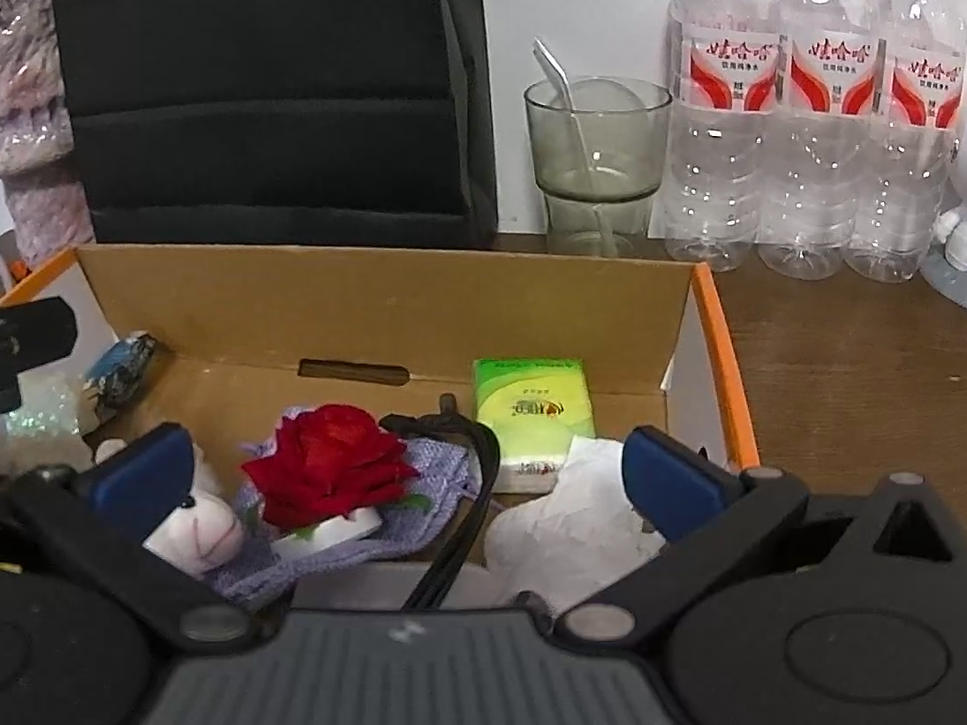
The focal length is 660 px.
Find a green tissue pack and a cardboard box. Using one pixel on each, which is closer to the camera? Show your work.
Green tissue pack: at (537, 404), depth ≈ 26.7 cm
Cardboard box: at (262, 329), depth ≈ 34.0 cm
Compare the depths: 26.7 < 34.0
Closer to the camera: green tissue pack
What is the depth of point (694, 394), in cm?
23.7
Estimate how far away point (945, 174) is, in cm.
31.2
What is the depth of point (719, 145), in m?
0.345
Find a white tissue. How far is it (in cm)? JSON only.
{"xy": [566, 544], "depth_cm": 19.3}
